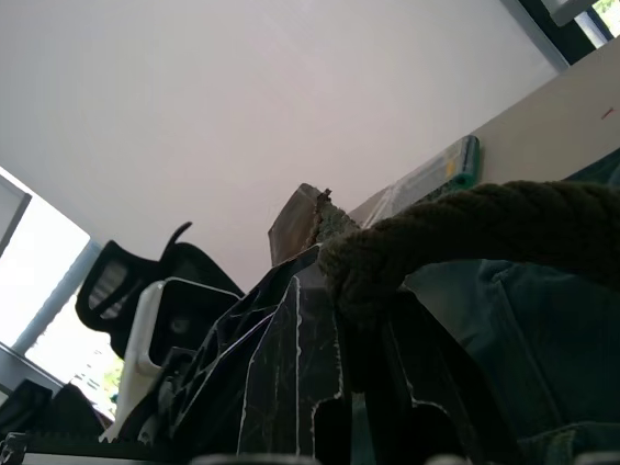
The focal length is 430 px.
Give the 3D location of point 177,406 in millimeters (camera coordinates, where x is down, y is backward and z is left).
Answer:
(55, -136, 42)

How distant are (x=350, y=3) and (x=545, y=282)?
2.256 ft

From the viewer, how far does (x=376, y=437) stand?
0.068m

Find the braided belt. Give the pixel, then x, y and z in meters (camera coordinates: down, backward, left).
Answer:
[492,227], at (-0.001, -0.065, -0.028)

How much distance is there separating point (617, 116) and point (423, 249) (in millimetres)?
431

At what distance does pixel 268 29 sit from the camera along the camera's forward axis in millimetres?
882

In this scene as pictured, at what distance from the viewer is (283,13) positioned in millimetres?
854

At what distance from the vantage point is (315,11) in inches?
32.62

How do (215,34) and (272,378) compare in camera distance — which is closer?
(272,378)

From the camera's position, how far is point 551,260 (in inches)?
2.67

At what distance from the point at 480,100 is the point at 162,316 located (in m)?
0.761

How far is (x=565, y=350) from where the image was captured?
0.252 meters

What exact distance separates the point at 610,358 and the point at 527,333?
0.175 ft

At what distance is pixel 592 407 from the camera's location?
8.78 inches

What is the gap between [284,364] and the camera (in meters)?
0.063

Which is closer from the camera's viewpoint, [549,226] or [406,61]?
[549,226]

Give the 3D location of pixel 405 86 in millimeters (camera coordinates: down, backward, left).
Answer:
(-284, -832, -185)

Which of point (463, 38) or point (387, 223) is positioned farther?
point (463, 38)
